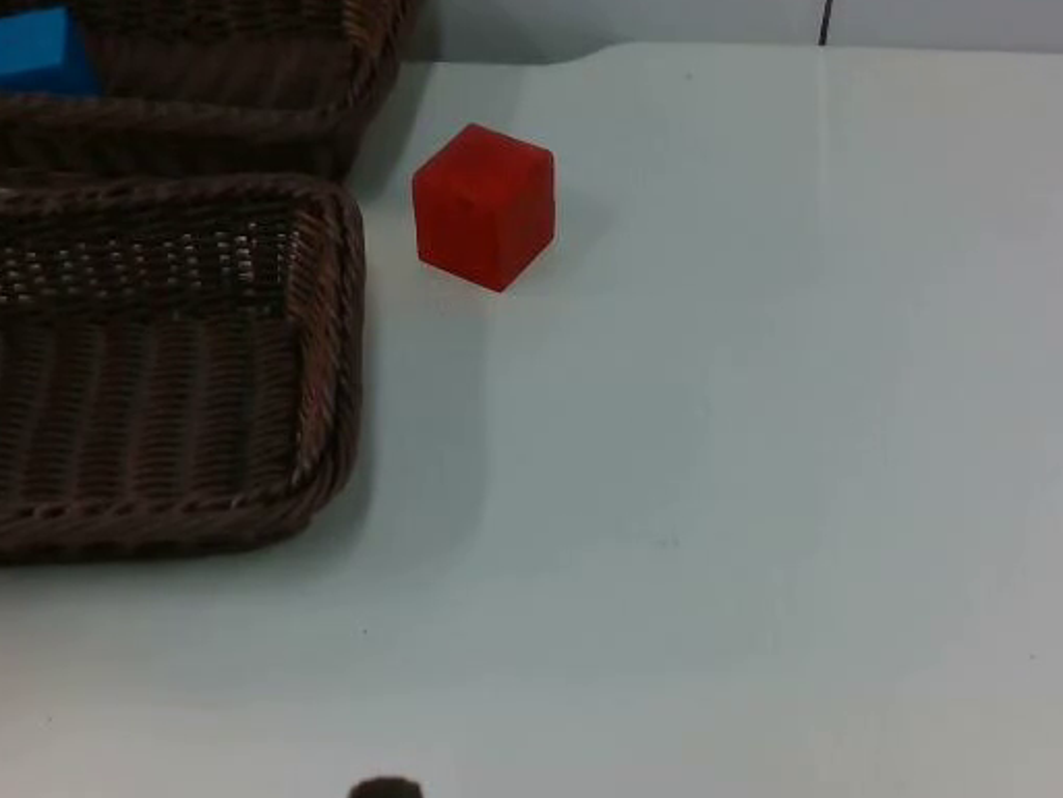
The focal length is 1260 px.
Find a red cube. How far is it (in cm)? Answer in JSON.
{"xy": [485, 193], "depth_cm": 56.2}
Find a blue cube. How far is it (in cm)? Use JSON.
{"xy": [30, 52], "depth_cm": 62.2}
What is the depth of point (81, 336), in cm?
56.6
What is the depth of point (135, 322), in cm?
57.0
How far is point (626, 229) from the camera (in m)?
0.62
